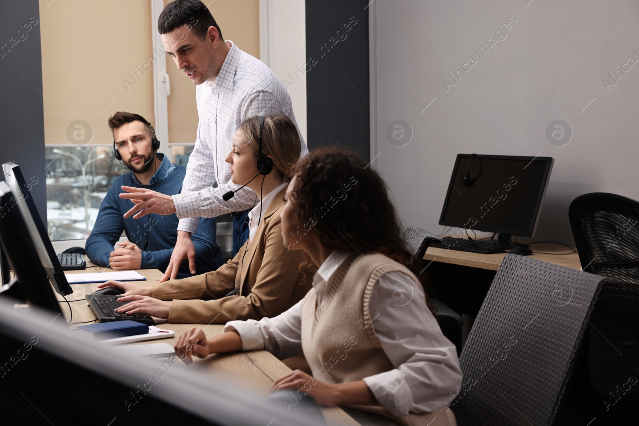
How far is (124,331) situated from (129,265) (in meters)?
1.08

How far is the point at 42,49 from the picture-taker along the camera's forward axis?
3.24 meters

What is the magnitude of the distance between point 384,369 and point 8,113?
288cm

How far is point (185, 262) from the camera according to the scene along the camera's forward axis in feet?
7.99

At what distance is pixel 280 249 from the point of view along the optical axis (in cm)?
149

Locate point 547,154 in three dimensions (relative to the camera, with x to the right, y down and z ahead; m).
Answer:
(1.15, -0.29, 2.68)

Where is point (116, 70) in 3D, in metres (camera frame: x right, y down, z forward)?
(-1.33, -0.93, 3.47)

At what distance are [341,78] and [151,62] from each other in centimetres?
130

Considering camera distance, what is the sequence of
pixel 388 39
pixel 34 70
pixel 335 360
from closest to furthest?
1. pixel 335 360
2. pixel 34 70
3. pixel 388 39

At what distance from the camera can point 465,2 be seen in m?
3.11

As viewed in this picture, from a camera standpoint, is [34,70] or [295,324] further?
[34,70]

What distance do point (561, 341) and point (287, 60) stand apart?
3172mm

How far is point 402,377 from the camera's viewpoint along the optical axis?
0.92 metres

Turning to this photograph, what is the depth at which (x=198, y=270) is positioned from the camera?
2418mm

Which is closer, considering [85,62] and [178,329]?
[178,329]

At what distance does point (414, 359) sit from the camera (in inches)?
36.5

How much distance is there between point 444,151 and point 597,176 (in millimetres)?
972

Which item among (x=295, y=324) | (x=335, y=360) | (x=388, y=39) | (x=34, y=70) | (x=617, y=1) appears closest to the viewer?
(x=335, y=360)

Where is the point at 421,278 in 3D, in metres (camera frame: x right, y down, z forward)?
(0.23, 0.14, 1.19)

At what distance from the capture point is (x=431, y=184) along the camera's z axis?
3379 mm

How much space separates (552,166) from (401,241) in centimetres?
167

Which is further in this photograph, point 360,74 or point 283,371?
point 360,74

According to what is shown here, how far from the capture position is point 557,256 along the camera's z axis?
7.73ft
